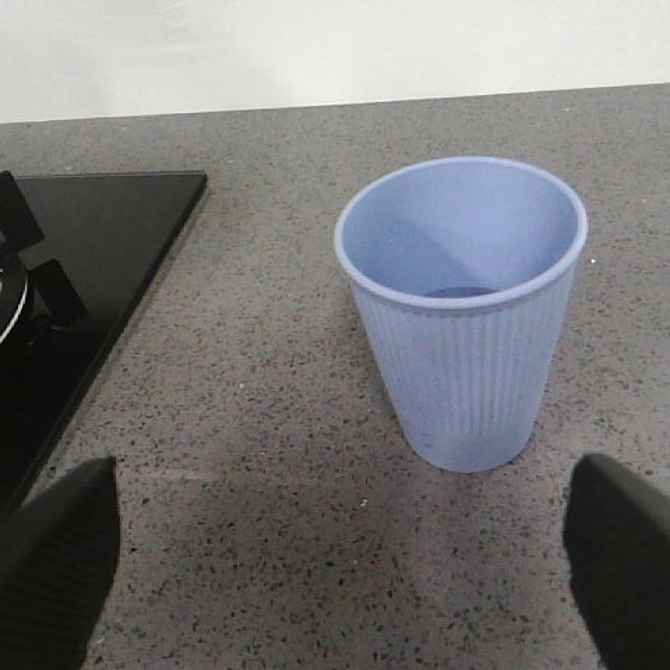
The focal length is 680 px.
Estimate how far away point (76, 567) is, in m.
0.090
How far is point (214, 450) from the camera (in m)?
0.311
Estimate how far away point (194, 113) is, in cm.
56.7
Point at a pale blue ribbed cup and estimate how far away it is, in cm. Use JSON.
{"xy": [457, 250], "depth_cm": 27.4}
